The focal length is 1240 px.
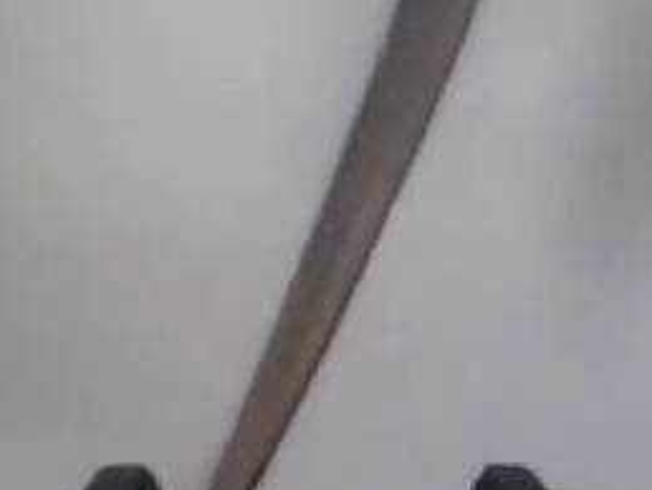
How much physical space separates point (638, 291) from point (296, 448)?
4.7 centimetres

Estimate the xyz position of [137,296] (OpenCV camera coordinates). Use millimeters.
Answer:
(-26, 7, 171)

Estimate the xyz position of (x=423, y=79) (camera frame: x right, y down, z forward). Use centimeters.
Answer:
(1.3, -2.2, 16.2)

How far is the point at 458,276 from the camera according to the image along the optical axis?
0.158 meters

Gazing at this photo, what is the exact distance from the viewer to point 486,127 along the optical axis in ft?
0.526

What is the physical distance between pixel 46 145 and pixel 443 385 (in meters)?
0.068

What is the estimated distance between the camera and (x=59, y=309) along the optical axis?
0.174m

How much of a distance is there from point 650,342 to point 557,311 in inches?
0.45

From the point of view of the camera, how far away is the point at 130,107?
17.6 centimetres

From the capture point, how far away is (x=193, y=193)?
0.562ft

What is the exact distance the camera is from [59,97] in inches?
7.09

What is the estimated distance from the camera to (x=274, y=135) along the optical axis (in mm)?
169

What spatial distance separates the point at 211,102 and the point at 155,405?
42 millimetres

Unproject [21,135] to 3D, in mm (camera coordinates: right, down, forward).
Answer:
(-45, -16, 181)

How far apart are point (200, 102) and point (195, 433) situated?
46 millimetres

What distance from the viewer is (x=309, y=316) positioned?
16.2 cm

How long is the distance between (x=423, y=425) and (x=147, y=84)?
6.2cm

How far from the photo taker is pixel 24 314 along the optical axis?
6.92 inches
